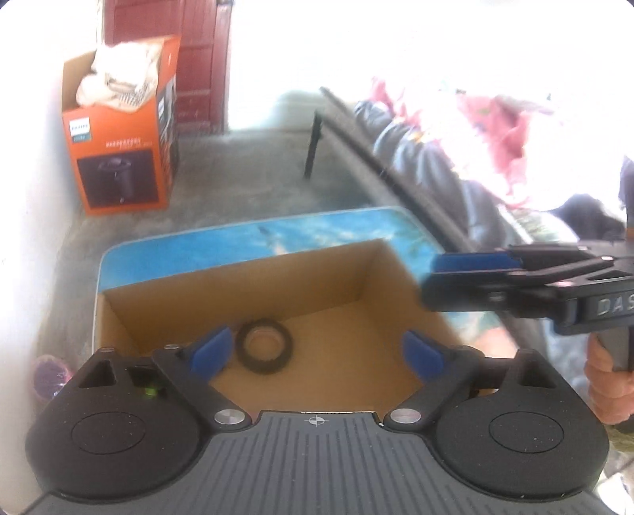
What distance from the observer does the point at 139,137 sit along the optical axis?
0.90 metres

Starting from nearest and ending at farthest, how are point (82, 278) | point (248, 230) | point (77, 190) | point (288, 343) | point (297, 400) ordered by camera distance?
1. point (297, 400)
2. point (288, 343)
3. point (248, 230)
4. point (82, 278)
5. point (77, 190)

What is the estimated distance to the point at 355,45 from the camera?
1589 millimetres

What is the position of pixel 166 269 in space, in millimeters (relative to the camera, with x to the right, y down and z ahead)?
(-218, 12, 387)

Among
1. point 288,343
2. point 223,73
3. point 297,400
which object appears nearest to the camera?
point 297,400

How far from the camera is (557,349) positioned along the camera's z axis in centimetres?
37.2

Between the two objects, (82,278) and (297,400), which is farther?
(82,278)

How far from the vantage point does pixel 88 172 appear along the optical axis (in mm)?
909

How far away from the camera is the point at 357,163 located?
103.5cm

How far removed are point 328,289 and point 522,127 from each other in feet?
2.35

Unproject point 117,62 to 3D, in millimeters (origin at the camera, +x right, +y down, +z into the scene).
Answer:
(-795, -787, 771)

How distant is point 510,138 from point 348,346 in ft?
2.55

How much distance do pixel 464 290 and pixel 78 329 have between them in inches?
41.55

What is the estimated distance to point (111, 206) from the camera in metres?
1.06

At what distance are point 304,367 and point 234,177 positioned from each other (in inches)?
50.44

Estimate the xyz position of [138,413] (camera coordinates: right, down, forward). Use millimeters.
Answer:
(-43, 36, 54)

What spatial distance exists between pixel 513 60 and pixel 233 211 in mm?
2540

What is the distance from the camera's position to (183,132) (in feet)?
5.38

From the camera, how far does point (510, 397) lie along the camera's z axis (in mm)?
59

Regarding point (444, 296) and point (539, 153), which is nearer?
point (444, 296)

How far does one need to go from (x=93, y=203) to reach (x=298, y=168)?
1.07 m

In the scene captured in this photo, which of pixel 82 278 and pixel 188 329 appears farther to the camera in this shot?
pixel 82 278

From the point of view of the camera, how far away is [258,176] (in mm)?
1449
